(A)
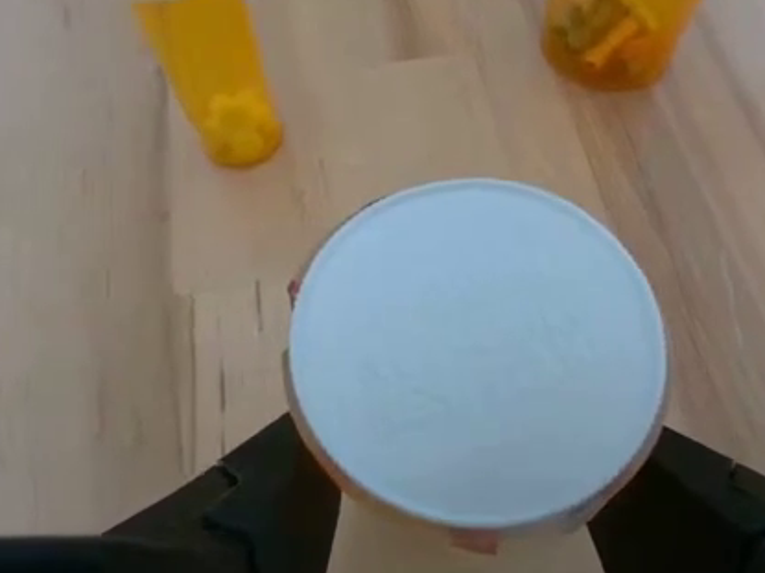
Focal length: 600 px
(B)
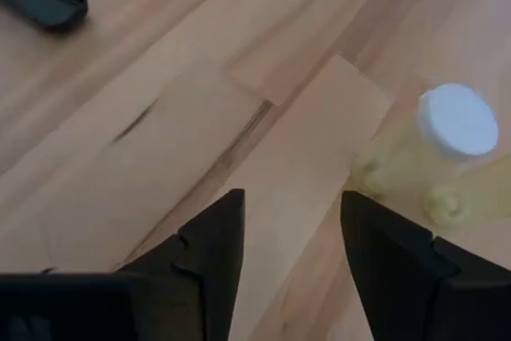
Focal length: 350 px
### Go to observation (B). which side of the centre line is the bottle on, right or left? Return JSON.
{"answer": "right"}

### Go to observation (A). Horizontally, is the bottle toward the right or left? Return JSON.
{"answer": "right"}

